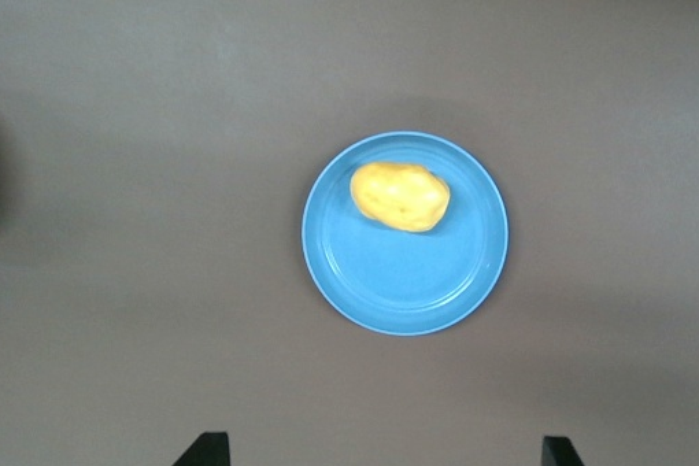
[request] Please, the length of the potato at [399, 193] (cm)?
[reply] 8.7
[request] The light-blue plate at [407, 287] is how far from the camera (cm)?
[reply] 53.0
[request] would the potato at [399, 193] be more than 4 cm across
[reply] yes
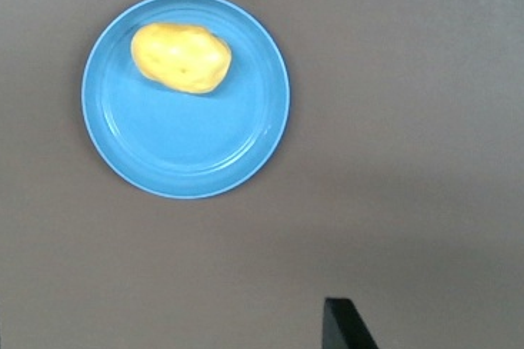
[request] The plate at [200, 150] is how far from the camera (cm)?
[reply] 54.6
